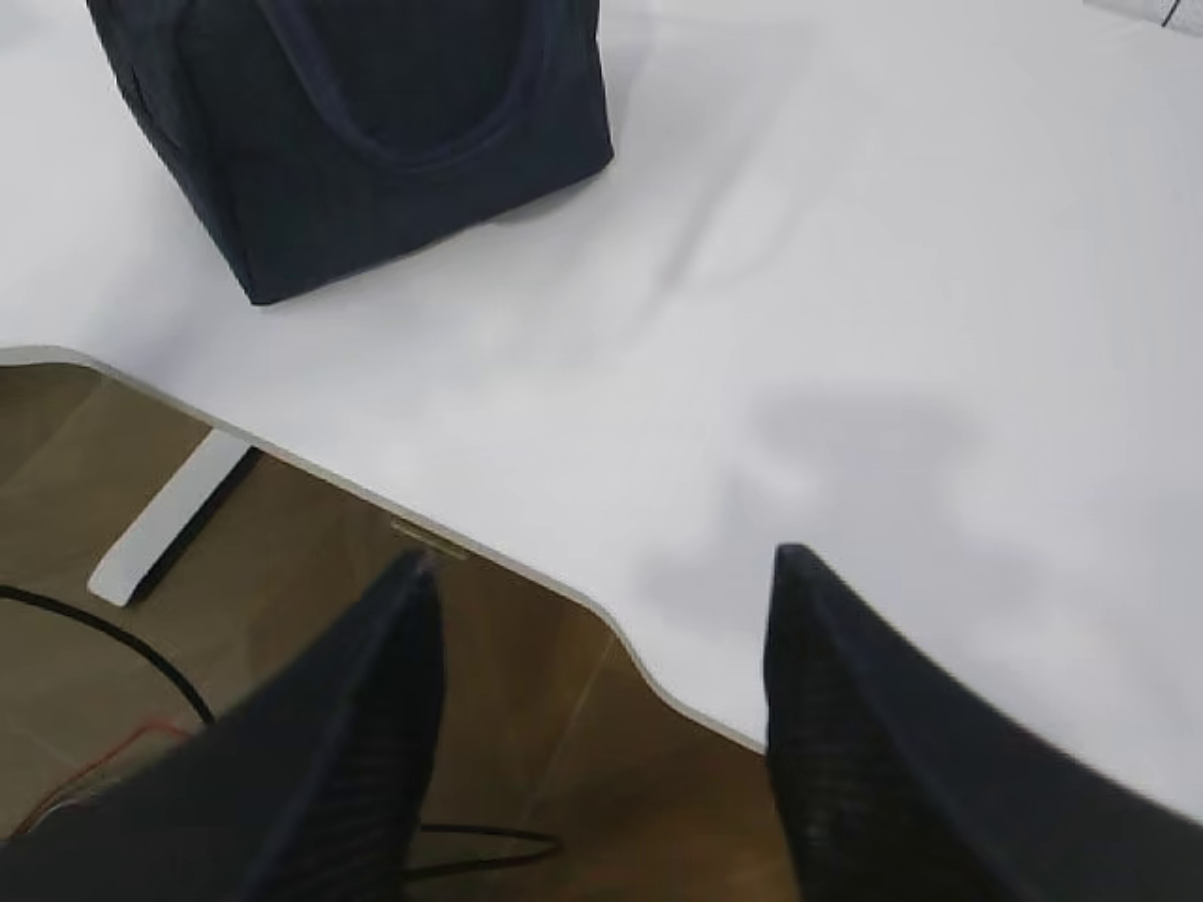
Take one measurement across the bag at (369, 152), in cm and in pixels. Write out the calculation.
Real size ~ 24.2 cm
Opposite edges: (156, 152), (611, 152)
Apparent size = 611 - 156 = 455 px
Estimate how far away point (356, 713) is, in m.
0.083
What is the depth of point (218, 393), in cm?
47.6
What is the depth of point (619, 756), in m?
1.065
